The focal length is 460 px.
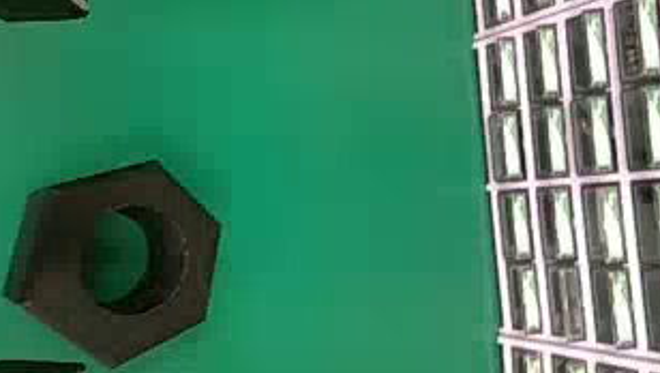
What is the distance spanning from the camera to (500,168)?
507 mm

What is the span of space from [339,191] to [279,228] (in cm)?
6.5

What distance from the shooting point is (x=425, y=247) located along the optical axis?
1.442 feet

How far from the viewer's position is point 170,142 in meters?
0.277

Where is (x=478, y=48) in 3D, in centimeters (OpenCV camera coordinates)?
(16.5, -15.4, 52.2)

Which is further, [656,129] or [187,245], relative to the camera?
[656,129]

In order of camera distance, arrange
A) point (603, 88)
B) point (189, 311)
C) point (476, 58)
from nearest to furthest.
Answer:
1. point (189, 311)
2. point (603, 88)
3. point (476, 58)

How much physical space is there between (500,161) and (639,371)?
0.231 meters

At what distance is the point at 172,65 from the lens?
0.924ft

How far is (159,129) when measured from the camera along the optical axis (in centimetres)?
27.4

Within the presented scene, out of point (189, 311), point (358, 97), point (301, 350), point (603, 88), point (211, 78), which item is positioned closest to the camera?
point (189, 311)

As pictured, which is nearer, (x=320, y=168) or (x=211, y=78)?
(x=211, y=78)

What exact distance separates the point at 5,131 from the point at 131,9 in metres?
0.100

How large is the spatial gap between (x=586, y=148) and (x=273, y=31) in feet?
1.027

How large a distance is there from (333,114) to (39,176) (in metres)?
0.213

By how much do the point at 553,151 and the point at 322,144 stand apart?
25.1 cm

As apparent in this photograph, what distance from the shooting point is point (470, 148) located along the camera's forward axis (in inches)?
19.95

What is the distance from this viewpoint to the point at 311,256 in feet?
1.129

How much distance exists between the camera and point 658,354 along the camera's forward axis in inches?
16.13

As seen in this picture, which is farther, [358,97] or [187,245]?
[358,97]

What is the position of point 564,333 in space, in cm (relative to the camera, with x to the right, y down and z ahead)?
(23.4, 14.7, 46.8)

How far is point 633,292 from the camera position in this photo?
1.388ft

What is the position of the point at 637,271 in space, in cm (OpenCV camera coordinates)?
(27.4, 7.6, 42.1)
